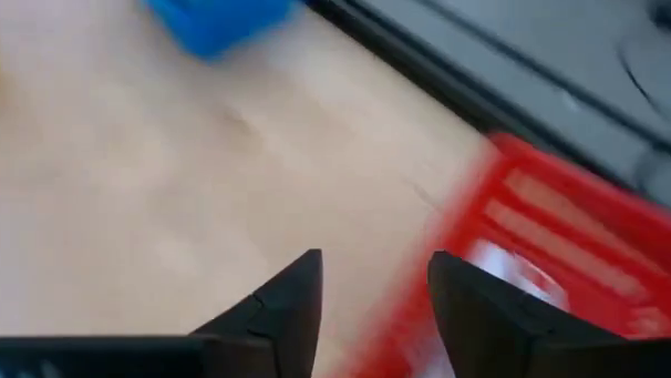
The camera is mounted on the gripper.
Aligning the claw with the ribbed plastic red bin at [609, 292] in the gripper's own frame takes 12.5 cm right and 5.0 cm down.
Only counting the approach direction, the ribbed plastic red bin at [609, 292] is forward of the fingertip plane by 5.9 cm.
